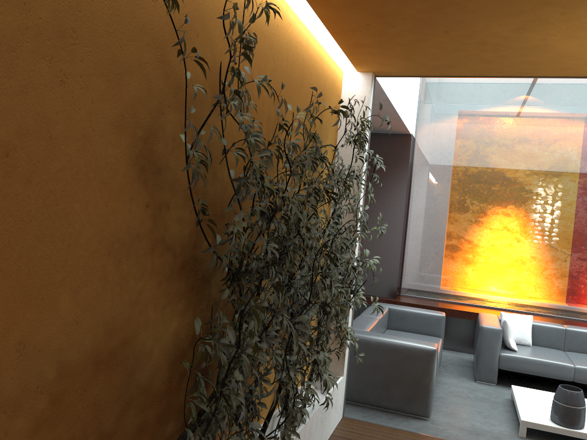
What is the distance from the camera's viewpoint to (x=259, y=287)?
7.73 feet

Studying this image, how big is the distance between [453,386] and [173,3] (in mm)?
5280

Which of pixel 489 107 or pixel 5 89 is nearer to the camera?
pixel 5 89

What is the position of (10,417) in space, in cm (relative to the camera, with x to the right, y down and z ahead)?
(-77, 54, 138)

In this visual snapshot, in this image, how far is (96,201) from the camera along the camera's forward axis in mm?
1615

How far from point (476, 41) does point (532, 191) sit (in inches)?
178

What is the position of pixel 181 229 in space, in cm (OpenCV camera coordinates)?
(-47, 4, 211)

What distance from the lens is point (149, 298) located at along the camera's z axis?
6.38 feet

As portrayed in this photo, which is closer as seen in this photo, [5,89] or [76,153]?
[5,89]

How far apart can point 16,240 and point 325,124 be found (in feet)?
9.67

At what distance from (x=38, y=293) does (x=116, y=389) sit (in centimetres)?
55

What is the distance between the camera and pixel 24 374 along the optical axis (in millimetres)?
1409

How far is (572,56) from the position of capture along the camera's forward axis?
3.46 metres

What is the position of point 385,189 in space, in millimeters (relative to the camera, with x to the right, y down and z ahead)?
(1342, -447, 7417)

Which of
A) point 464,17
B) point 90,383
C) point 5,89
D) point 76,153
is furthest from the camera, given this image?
point 464,17

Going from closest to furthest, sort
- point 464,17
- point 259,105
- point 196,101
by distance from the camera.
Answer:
point 196,101, point 259,105, point 464,17

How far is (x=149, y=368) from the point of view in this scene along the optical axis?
6.53 ft

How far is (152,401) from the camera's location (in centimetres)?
203

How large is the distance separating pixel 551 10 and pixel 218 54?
1.85 metres

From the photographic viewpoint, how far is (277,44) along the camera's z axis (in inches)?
114

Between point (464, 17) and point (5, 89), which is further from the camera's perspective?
point (464, 17)

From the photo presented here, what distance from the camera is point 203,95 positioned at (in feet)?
7.16

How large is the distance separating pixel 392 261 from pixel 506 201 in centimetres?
186
